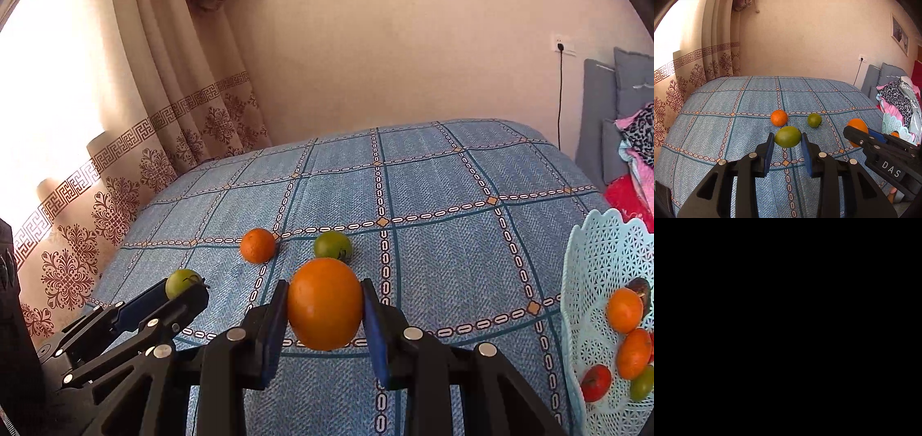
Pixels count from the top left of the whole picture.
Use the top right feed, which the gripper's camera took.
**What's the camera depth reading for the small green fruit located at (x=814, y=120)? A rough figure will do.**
234 millimeters

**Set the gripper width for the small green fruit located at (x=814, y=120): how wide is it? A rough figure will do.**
37 millimeters

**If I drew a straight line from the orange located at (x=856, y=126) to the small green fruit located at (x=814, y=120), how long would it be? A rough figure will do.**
118 millimeters

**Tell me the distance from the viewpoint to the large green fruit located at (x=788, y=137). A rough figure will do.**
113 millimeters

